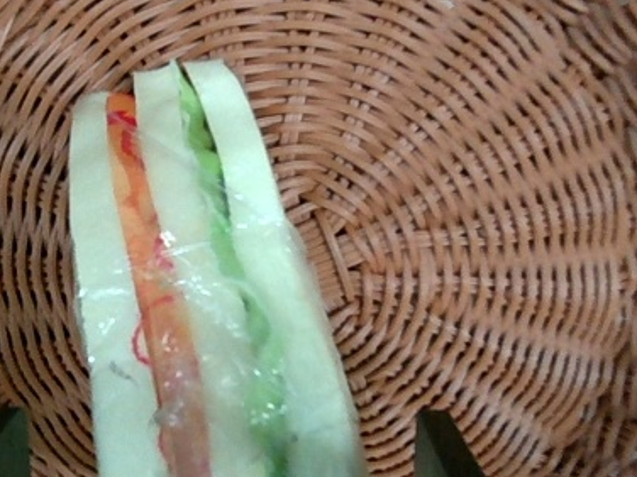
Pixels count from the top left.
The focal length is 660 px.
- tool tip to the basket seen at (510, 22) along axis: 4.8 cm
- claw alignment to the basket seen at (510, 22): right: 8.2 cm; up: 10.1 cm
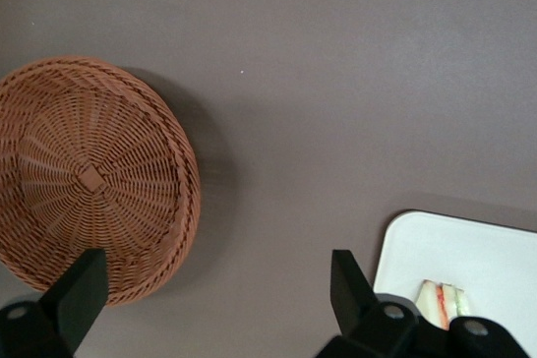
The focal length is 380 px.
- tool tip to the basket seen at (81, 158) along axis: 30.0 cm
